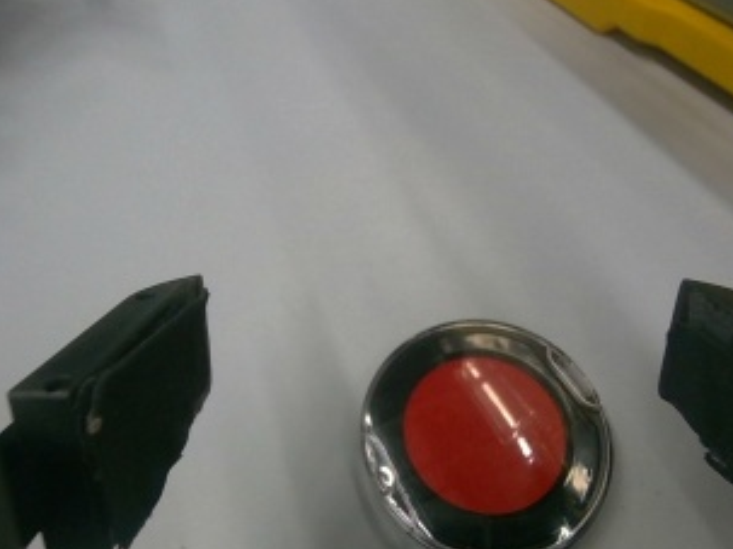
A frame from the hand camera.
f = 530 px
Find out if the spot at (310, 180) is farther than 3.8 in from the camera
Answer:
yes
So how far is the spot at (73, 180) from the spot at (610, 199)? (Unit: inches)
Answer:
8.0 in
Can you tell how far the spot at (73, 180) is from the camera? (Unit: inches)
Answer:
8.2 in
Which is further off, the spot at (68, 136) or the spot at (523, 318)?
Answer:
the spot at (68, 136)
